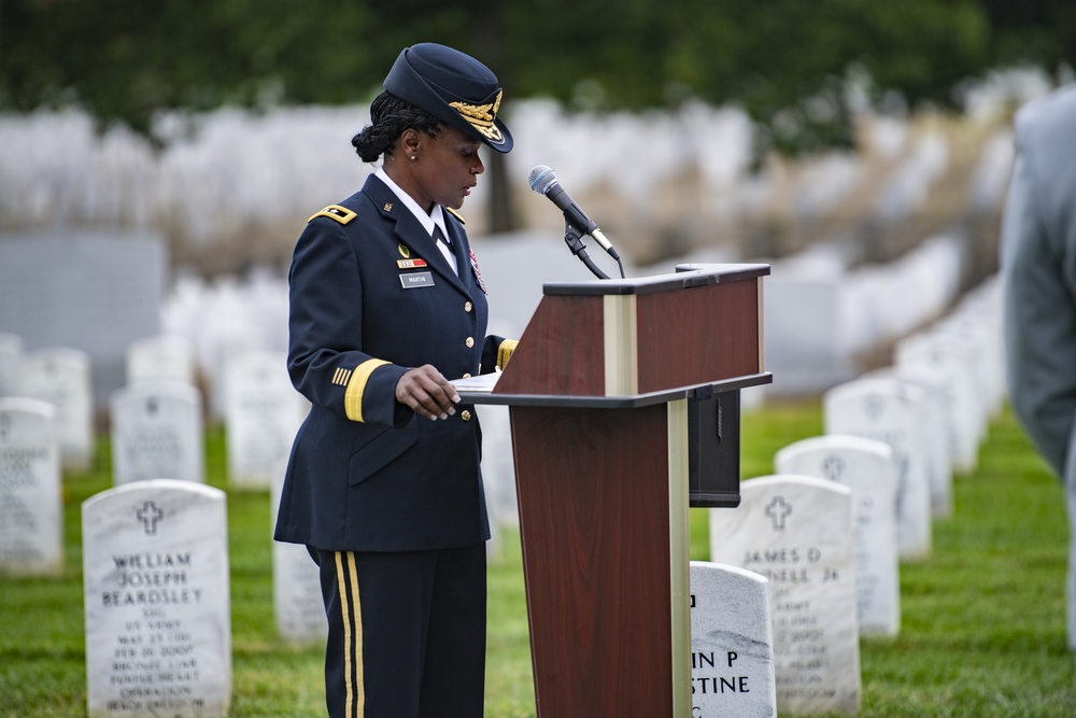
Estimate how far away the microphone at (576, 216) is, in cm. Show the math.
Opposite edges: (529, 174), (620, 258)
Physical size across the line of sight ≈ 28.4 cm
Apparent size = √((620 - 529)² + (258 - 174)²) = 124 px
Focal length ≈ 3090 px
Depth = focal length · physical size / apparent size = 3090 · 28.4 / 124 = 707.7 cm
